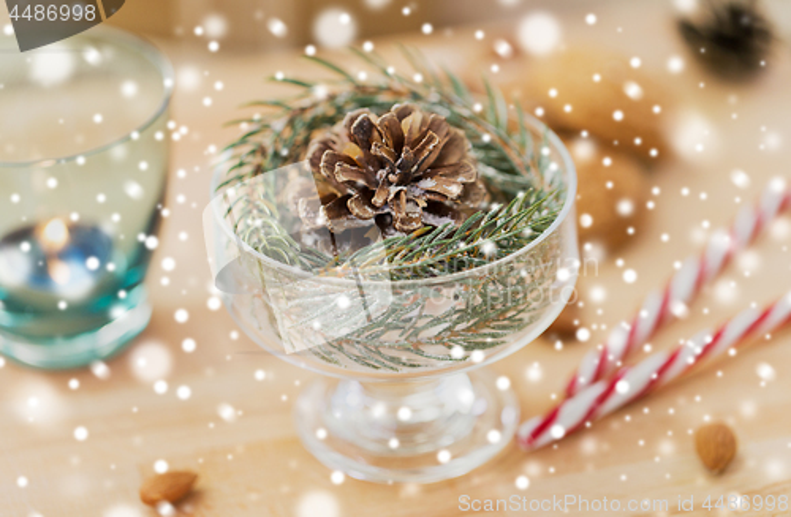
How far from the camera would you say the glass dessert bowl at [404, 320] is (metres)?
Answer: 0.295 metres.
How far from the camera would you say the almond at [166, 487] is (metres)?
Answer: 0.321 metres.
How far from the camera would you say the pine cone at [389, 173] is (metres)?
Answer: 0.311 metres.
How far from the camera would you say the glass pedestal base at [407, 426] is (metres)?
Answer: 0.351 metres.
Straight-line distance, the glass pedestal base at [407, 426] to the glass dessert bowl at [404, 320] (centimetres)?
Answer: 6.7 centimetres.
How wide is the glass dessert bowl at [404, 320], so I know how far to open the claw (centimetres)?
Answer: 9.5 centimetres.
